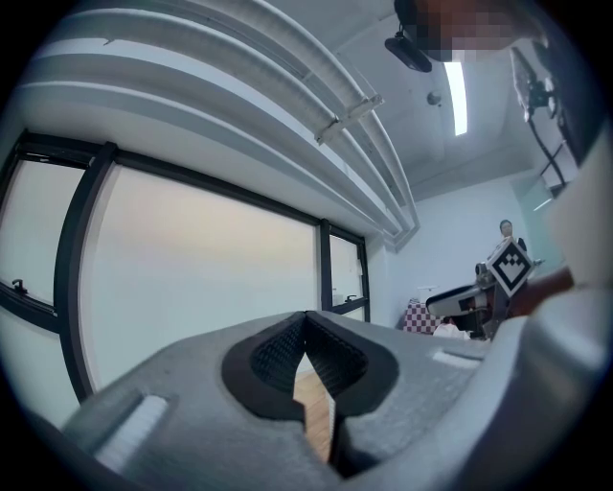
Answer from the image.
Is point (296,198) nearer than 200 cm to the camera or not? yes
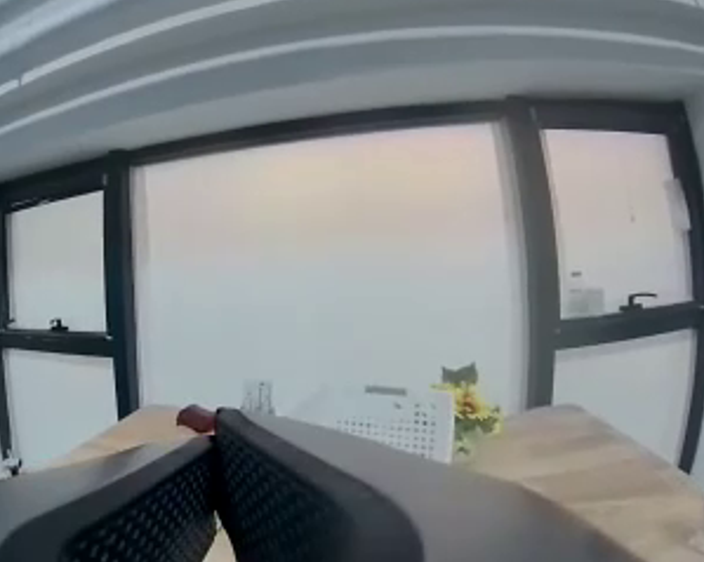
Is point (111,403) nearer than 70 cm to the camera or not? no
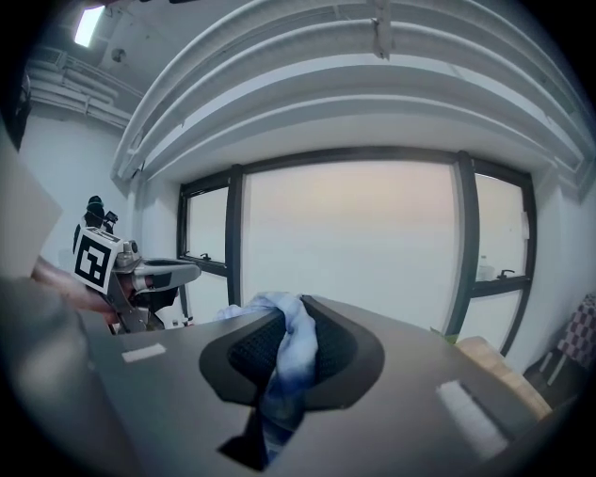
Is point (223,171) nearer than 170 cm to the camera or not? yes
